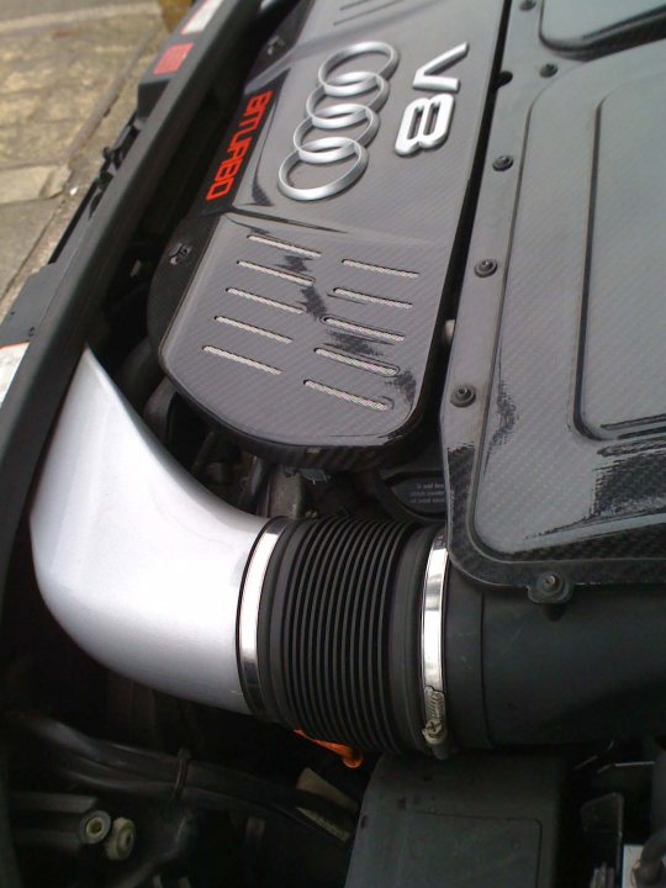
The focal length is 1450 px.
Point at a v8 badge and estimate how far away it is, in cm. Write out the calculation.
Location: (432, 110)
Edge pixels: (408, 156), (460, 43)
Apparent size = √((460 - 408)² + (156 - 43)²) = 124 px
Real size ≈ 6.8 cm
Distance from the camera = focal length · real size / apparent size = 1450 · 6.8 / 124 = 79.5 cm
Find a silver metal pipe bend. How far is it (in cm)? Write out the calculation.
Location: (138, 550)
Edge pixels: (74, 375), (210, 703)
Apparent size = √((210 - 74)² + (703 - 375)²) = 355 px
Real size ≈ 16.7 cm
Distance from the camera = focal length · real size / apparent size = 1450 · 16.7 / 355 = 68.2 cm
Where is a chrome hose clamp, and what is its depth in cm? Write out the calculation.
Location: (433, 646)
Edge pixels: (435, 755), (438, 533)
Apparent size = √((438 - 435)² + (755 - 533)²) = 222 px
Real size ≈ 9.5 cm
Distance from the camera = focal length · real size / apparent size = 1450 · 9.5 / 222 = 62.0 cm
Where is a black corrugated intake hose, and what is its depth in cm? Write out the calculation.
Location: (347, 632)
Edge pixels: (342, 518), (352, 745)
Apparent size = √((352 - 342)² + (745 - 518)²) = 227 px
Real size ≈ 10.0 cm
Distance from the camera = focal length · real size / apparent size = 1450 · 10.0 / 227 = 63.9 cm
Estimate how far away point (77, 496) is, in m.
0.70
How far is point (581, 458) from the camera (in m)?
0.60
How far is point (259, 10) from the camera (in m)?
0.98
